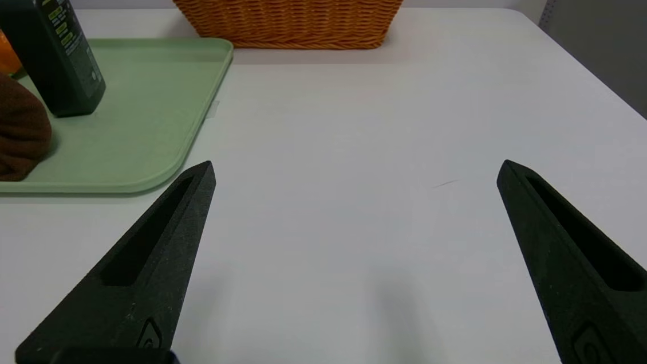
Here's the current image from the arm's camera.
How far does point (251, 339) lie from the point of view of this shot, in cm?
18.7 centimeters
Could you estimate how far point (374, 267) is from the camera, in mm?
218 millimeters
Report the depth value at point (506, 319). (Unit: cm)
19.4 centimeters
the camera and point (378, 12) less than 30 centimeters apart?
No
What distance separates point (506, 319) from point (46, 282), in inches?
10.2 inches
